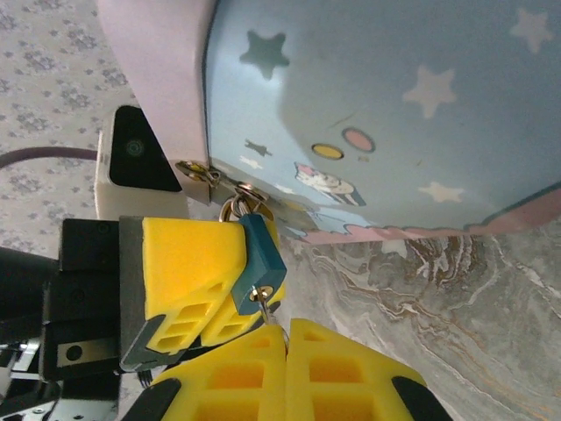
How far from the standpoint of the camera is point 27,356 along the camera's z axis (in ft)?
0.657

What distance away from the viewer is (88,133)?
668 millimetres

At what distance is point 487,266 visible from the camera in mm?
139

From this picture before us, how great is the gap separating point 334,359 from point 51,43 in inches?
31.66

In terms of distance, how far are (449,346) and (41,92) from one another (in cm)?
77.1

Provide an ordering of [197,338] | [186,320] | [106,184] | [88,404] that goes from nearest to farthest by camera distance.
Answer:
[186,320], [197,338], [106,184], [88,404]

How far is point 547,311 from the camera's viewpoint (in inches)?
4.60

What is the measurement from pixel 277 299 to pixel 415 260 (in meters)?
0.083

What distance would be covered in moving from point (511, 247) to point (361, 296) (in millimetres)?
103

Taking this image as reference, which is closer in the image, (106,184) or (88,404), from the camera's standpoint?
(106,184)

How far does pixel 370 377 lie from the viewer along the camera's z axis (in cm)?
6.3

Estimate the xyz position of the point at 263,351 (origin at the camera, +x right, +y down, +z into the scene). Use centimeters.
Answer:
(-0.4, 3.1, 7.5)

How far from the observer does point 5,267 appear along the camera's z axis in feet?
0.629

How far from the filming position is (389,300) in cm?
19.3

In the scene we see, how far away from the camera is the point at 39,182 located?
64.0cm

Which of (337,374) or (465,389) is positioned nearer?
(337,374)

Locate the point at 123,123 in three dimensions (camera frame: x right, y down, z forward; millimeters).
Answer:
(-83, -46, 178)

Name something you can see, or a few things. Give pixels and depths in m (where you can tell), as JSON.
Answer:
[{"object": "pale blue tin", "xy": [377, 114]}, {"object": "small key", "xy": [266, 314]}, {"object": "teal padlock", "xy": [261, 263], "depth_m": 0.105}]
